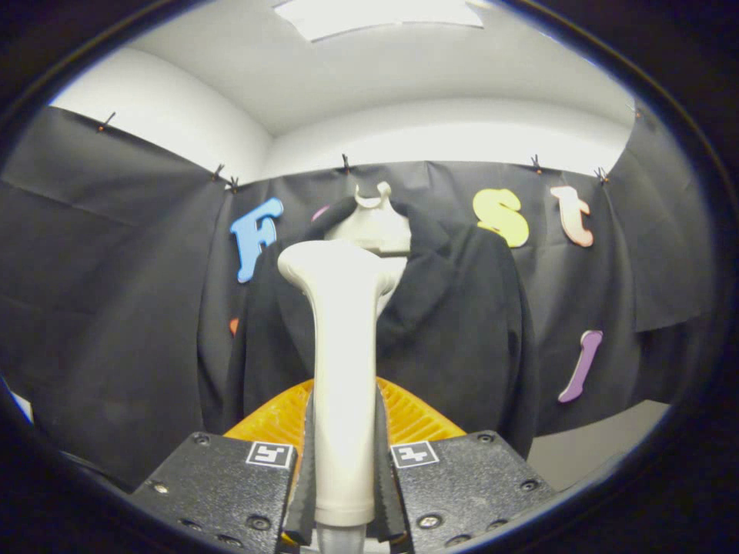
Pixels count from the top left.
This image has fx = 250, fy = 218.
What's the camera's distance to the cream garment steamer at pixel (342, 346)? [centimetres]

Around 11.9 cm

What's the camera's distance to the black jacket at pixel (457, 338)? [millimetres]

Around 254 mm

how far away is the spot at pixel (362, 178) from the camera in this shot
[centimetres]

Around 93.2 cm

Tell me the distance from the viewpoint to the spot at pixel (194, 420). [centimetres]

Around 61.7 cm

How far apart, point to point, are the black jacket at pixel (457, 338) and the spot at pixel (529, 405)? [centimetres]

Around 15.6 cm

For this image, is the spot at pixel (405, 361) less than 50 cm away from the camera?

Yes

